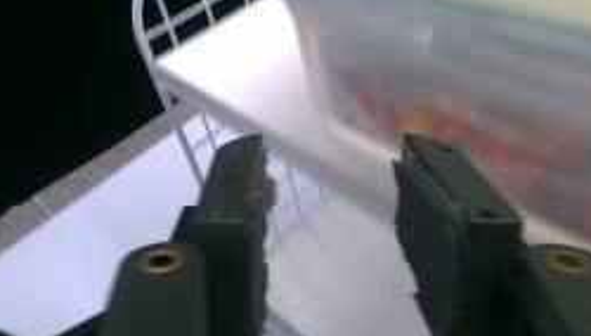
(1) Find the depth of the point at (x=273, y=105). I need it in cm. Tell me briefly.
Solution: Maybe 21.3 cm.
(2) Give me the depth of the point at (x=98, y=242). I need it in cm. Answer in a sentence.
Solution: The point at (x=98, y=242) sits about 44.9 cm away.
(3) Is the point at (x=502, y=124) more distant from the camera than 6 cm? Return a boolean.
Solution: true
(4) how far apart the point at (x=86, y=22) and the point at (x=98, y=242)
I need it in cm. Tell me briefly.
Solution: Estimated: 54.9 cm.
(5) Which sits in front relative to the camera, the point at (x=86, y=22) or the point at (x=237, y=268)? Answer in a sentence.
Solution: That's the point at (x=237, y=268).
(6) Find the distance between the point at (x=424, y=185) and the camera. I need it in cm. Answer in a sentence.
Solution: The camera is 9.0 cm from the point at (x=424, y=185).
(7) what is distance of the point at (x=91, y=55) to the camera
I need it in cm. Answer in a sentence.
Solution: That's 88.5 cm.
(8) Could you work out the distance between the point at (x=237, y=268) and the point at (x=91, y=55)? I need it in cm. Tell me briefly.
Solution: Close to 90.4 cm.
